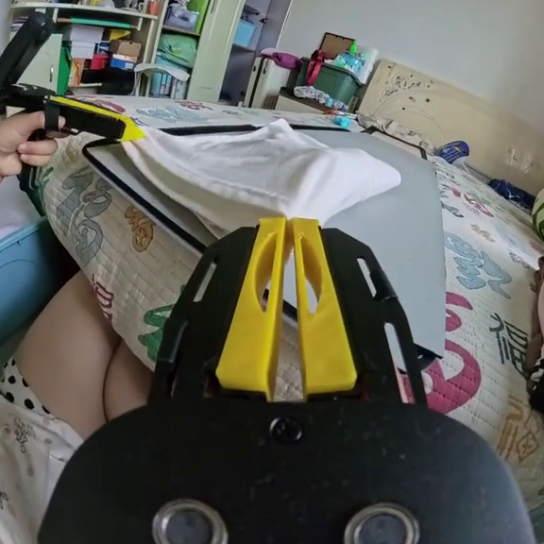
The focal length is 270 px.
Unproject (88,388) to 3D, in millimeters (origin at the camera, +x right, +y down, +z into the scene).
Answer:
(-280, 188, 344)

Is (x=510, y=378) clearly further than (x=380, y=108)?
No

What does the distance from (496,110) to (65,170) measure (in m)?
2.886

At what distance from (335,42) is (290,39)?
0.574 metres

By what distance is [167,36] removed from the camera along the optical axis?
1.811m

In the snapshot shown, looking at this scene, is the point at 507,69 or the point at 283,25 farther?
the point at 283,25

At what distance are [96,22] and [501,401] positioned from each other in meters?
2.963

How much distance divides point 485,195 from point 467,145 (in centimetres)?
104.6

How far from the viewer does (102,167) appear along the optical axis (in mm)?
289

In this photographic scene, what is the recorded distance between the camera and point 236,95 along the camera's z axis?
113.01 inches

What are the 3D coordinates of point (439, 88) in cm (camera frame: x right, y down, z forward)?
(151.9, -160.9, 173.0)

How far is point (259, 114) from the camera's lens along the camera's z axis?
92.3 cm

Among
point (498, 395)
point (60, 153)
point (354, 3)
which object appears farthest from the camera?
point (354, 3)

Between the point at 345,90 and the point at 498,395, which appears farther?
the point at 345,90

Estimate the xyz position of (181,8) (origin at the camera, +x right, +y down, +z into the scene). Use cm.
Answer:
(-93.4, -242.1, 164.6)

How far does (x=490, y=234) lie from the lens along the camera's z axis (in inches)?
21.36

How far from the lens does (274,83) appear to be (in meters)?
2.249

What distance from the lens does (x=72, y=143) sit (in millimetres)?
384

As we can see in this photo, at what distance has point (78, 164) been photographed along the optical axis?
0.358 m

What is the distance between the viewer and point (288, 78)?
227.2 centimetres

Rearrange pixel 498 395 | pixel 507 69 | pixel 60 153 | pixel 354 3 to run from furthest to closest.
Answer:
pixel 354 3
pixel 507 69
pixel 60 153
pixel 498 395

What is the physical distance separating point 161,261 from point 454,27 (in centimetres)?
300.0

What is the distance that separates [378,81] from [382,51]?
335 mm
